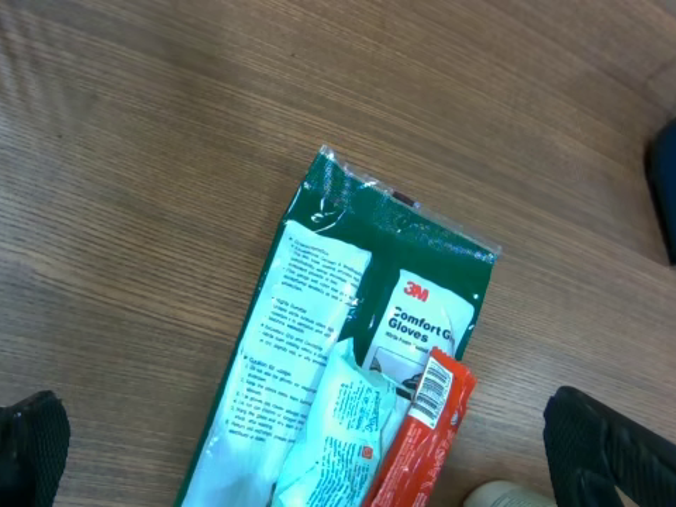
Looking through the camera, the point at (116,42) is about 23.8 centimeters away.
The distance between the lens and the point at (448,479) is 28.3 centimeters.
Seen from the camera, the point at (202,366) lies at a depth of 23.5 centimeters.
